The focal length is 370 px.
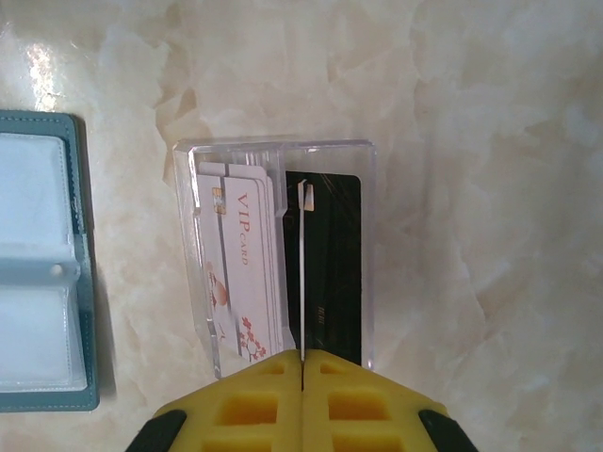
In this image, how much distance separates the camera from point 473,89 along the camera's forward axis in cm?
18.5

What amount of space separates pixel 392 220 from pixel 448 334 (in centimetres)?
8.1

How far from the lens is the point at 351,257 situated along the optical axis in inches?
5.66

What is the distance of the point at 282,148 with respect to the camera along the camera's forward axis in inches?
7.10

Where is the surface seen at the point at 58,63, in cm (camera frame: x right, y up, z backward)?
(-11.1, 7.6, -16.7)

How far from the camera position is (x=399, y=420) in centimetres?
6.0

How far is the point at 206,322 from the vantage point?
8.08 inches

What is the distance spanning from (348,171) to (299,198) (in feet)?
0.171

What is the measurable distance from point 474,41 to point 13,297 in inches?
10.05

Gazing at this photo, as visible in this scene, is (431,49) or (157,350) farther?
(157,350)

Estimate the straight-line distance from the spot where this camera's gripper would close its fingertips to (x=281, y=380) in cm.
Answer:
2.1

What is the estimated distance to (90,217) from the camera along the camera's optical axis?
186 millimetres

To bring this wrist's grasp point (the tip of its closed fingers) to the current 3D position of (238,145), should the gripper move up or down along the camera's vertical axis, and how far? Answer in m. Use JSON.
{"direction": "up", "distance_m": 0.077}

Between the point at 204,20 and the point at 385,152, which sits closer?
the point at 204,20

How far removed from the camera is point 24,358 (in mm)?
185

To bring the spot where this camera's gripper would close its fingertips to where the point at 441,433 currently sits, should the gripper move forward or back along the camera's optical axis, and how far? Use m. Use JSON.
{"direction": "back", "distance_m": 0.037}

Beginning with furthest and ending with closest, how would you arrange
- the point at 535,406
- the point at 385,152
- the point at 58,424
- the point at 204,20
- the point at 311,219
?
1. the point at 535,406
2. the point at 58,424
3. the point at 385,152
4. the point at 204,20
5. the point at 311,219

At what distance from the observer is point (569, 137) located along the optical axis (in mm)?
196

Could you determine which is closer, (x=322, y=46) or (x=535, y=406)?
(x=322, y=46)

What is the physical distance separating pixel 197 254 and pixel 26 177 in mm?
85

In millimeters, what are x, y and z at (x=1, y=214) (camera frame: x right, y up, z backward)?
(-141, 7, -172)

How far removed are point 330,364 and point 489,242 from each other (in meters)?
0.162

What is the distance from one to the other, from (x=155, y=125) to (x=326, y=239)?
0.333 feet

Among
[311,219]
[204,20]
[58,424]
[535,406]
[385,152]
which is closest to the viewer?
[311,219]

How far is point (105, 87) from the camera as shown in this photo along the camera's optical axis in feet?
0.562

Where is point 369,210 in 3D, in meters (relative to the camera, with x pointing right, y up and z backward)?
(0.036, 0.010, -0.197)

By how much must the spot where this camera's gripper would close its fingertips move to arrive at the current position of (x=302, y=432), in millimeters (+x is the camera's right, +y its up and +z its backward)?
(0, 4, 36)
